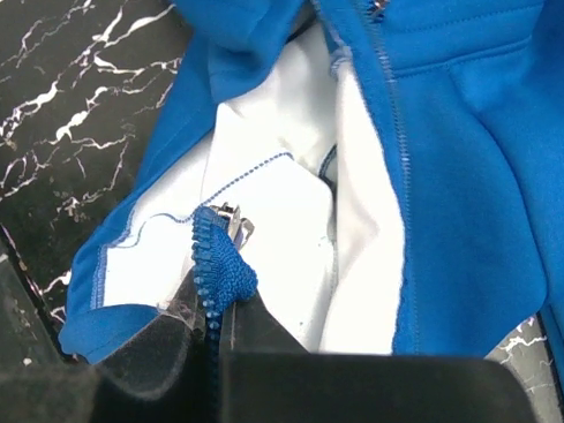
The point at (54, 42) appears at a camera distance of 0.38 metres.
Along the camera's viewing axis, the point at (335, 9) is 0.25 metres out.
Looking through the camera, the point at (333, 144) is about 0.30 metres away.
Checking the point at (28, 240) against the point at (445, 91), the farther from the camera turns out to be the point at (28, 240).
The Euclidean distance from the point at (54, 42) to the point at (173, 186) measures 0.17 metres.
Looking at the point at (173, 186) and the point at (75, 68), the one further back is the point at (75, 68).
